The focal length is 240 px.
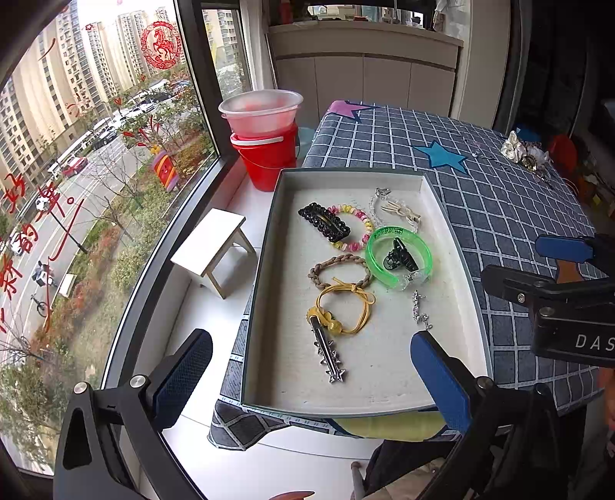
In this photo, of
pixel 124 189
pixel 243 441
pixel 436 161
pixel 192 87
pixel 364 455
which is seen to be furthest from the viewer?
pixel 192 87

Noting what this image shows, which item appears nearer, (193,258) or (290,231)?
(290,231)

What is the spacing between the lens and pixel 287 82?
1.152 metres

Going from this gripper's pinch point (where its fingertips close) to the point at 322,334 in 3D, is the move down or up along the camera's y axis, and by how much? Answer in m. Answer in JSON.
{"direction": "down", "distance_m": 0.027}

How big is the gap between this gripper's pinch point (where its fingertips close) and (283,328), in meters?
0.094

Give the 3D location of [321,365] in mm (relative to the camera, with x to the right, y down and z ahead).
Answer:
(9, 90, 195)

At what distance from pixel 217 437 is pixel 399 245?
0.977 feet

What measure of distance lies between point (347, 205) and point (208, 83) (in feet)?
3.484

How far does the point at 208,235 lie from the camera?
2.632ft

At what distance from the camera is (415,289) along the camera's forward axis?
22.9cm

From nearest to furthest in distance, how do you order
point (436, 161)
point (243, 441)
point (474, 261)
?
1. point (243, 441)
2. point (474, 261)
3. point (436, 161)

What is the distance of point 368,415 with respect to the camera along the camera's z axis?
5.73 inches

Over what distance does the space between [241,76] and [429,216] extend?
1.481 m

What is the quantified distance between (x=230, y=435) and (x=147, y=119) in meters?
0.971

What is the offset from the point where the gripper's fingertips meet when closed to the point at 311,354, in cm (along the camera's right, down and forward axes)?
(0.1, 4.7, 7.1)

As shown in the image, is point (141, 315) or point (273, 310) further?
point (141, 315)

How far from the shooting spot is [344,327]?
0.694 ft

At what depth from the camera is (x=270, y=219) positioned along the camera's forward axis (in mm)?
258

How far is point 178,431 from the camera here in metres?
0.591

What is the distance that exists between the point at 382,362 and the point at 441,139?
50.1 cm

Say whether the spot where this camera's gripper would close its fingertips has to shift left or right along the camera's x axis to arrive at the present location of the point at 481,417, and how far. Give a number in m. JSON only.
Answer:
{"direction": "right", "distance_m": 0.053}

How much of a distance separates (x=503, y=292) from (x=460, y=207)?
25.2cm

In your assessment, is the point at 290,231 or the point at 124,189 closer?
the point at 290,231

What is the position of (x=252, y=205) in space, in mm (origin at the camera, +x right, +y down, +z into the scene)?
(-299, -297, 1178)

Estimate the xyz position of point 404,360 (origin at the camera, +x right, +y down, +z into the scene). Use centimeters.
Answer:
(8.5, 8.8, 19.0)

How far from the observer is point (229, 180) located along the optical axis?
3.799ft

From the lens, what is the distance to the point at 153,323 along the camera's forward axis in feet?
2.307
